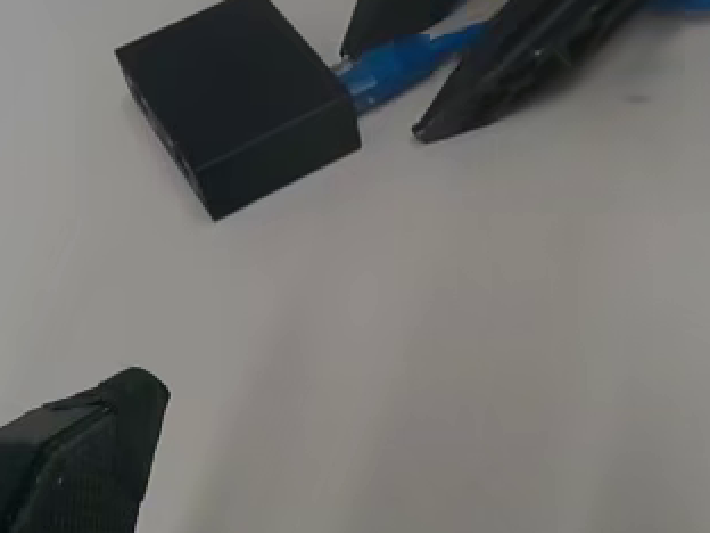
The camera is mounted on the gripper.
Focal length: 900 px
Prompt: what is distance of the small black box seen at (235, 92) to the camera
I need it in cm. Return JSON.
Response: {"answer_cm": 22.3}

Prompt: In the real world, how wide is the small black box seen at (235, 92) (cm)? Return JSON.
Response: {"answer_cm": 4.4}

